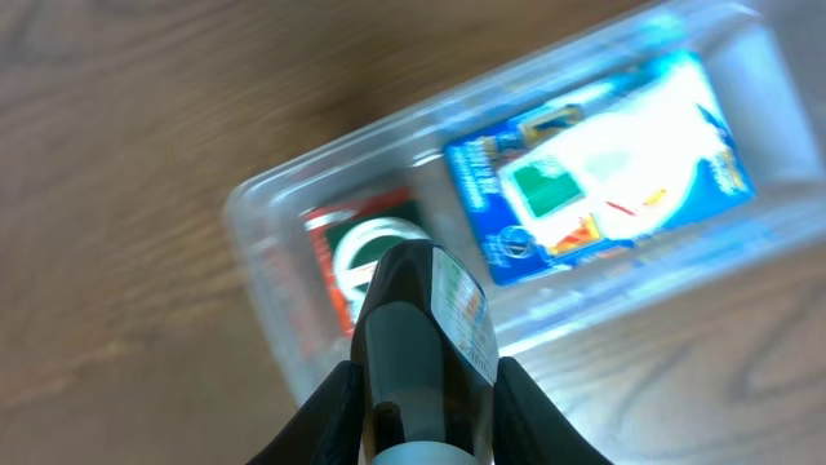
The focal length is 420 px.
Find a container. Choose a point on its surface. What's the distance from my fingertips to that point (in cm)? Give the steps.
Where the fingertips would meet: at (411, 382), depth ≈ 9.5 cm
Container: at (758, 40), depth ≈ 29.2 cm
Ahead = object depth - fingertip depth = 29.2 - 9.5 = 19.7 cm
Right of the fingertips ≈ 24.1 cm
Down from the fingertips ≈ -16.9 cm
Total distance = sqrt(ahead^2 + right^2 + down^2) = sqrt(19.7^2 + 24.1^2 + (-16.9)^2) = 35.4 cm
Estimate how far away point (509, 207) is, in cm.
26.2
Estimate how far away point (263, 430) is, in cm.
31.7
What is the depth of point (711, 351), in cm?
29.5
